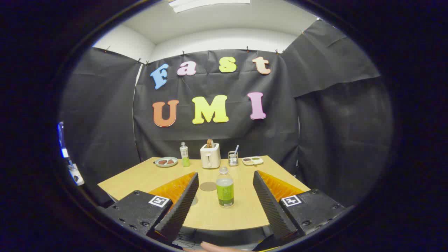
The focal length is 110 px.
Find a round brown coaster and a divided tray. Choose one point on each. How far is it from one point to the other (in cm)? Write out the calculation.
Round brown coaster: at (208, 186), depth ≈ 50.0 cm
Divided tray: at (252, 160), depth ≈ 81.4 cm
Difference across the image ≈ 29.9 cm
Depth difference = 81.4 - 50.0 = 31.4 cm
Distance = √(difference across the image² + depth difference²) = √(29.9² + 31.4²) = 43.4 cm
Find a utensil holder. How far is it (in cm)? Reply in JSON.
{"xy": [233, 158], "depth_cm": 80.0}
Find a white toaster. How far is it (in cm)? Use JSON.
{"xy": [210, 155], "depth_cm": 72.9}
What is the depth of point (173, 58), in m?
1.06
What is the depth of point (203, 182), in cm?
54.2
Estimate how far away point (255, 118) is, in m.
1.04
